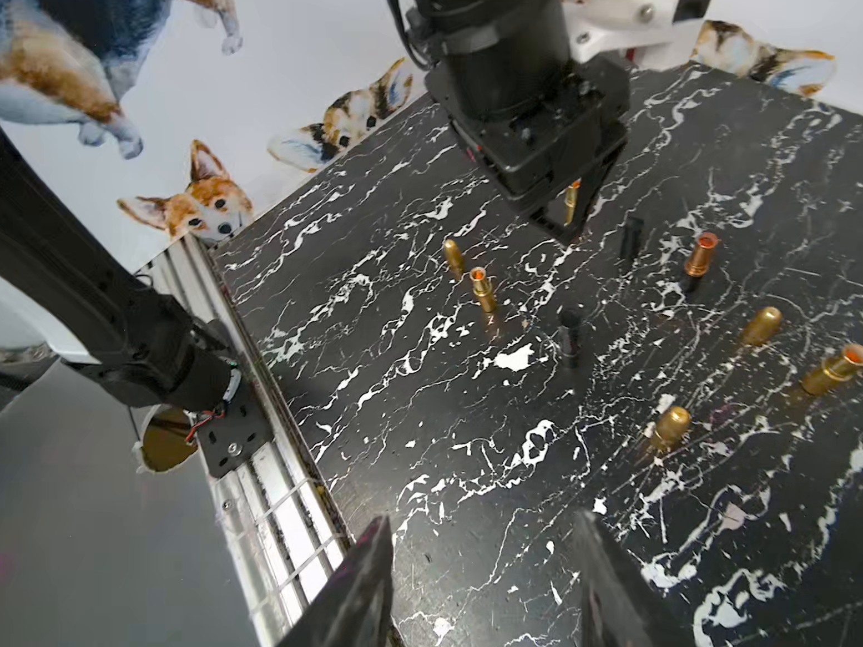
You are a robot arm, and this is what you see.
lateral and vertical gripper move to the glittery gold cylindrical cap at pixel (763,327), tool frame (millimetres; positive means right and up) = 241, -63
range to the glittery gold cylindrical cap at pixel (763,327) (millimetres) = 327
